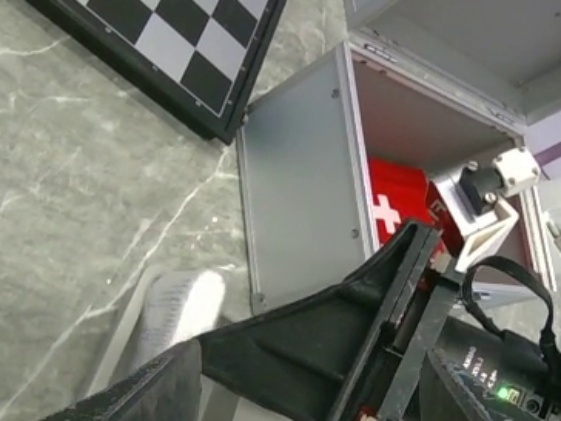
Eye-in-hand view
The white box near <487, 20> left of the gripper?
(A) Yes
(B) No

B

How far is it, along the gripper's heading, from the fingertips to the white box near <487, 20>?
(A) 165 mm
(B) 77 mm
(C) 760 mm
(D) 354 mm

D

